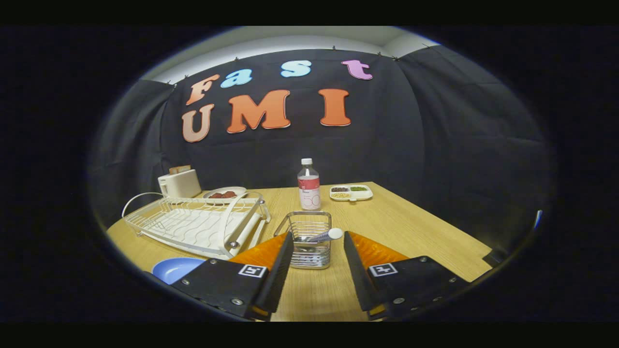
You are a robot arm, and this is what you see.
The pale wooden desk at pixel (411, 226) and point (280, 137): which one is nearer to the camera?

The pale wooden desk at pixel (411, 226) is closer.

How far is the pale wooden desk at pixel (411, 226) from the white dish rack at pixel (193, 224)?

Around 59.6 centimeters.

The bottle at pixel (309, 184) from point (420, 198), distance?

Around 74.9 centimeters, point to point.

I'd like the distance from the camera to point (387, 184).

The depth is 77.7 centimeters.

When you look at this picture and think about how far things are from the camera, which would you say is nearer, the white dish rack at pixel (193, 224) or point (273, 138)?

The nearer one is the white dish rack at pixel (193, 224).

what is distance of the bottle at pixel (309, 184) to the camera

I'd say 42.7 centimeters.

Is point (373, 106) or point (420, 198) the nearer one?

Point (373, 106) is the nearer one.

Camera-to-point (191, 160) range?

Depth: 71.5 centimeters.

